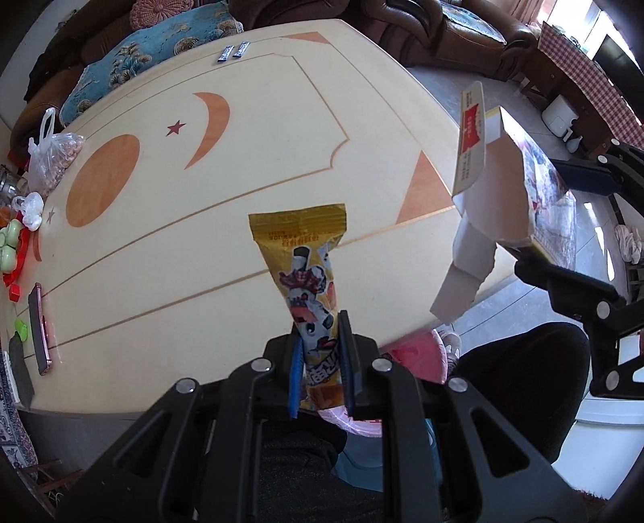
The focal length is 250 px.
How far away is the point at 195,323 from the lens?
0.786ft

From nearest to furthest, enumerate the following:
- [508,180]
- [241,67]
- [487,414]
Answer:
1. [487,414]
2. [508,180]
3. [241,67]

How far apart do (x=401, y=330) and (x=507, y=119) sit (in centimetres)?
22.2

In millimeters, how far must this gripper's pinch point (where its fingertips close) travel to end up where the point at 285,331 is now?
124

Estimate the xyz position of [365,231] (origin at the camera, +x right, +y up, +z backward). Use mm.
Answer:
(49, 31, -276)

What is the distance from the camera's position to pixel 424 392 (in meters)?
0.067

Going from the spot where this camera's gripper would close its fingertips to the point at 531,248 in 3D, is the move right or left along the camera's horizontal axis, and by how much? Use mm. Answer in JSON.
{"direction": "right", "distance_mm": 83}

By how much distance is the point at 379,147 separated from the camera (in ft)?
1.024

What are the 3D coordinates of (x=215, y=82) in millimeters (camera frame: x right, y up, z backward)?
(-206, 339, -355)

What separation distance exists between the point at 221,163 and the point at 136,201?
0.142 m

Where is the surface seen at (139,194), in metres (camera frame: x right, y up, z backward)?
(-0.268, 0.094, -0.282)

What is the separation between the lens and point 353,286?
10.15 inches

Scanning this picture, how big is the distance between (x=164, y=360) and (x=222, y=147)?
0.949 ft

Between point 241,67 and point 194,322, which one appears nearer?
point 194,322

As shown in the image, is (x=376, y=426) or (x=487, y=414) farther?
(x=376, y=426)

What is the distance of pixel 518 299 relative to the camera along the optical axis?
731 mm

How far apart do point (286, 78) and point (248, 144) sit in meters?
0.177

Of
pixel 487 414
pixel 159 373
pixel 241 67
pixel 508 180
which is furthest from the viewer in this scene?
pixel 241 67

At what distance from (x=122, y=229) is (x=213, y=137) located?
0.190 m

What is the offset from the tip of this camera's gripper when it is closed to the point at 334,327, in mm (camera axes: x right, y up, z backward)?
(5, 6, 31)

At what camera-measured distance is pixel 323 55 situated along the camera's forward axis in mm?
386

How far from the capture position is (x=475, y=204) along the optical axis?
0.259 ft

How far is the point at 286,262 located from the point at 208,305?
0.633 ft

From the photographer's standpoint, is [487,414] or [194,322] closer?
[487,414]

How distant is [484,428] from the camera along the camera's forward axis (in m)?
0.047

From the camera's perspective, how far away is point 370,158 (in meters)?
0.306

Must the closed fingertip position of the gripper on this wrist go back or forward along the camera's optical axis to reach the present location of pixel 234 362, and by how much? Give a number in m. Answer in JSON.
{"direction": "forward", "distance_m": 0.100}
